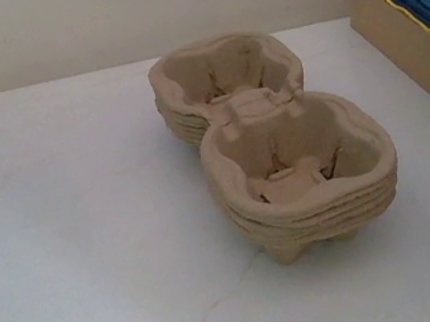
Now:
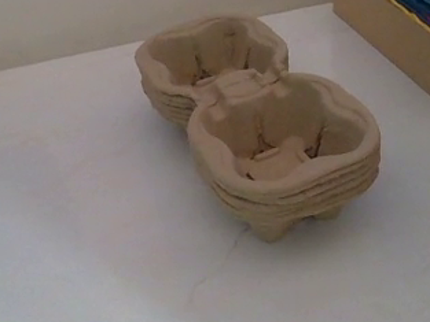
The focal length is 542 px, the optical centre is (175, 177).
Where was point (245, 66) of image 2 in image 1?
[259, 84]
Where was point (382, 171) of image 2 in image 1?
[399, 193]
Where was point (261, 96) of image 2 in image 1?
[275, 116]
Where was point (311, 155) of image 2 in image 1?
[326, 176]
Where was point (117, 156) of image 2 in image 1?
[131, 175]
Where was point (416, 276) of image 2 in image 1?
out of view
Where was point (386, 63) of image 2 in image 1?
[405, 79]
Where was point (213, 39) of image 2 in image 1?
[228, 56]
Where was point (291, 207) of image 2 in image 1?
[305, 230]
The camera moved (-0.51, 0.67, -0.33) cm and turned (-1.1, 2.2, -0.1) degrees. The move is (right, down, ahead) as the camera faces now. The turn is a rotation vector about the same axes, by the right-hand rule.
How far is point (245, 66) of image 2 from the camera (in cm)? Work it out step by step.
Match in image 1: (259, 84)
Lens distortion: small
Corrected for the turn = (259, 84) rotated by (1.1, -2.2, 0.1) degrees = (238, 74)
Parallax in y = 74 - 66 = 8 px, too small to triangulate
Depth by eye: about 43.3 cm
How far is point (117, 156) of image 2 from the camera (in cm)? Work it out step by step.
Match in image 1: (131, 175)
Lens distortion: small
Corrected for the turn = (131, 175) rotated by (1.1, -2.2, 0.1) degrees = (110, 164)
Parallax in y = 164 - 156 = 8 px, too small to triangulate
Depth by eye: about 44.2 cm
